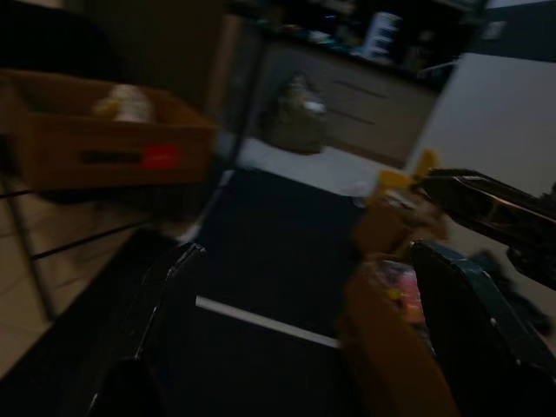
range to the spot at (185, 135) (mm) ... 885
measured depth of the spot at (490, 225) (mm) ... 188
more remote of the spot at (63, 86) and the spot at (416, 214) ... spot at (416, 214)
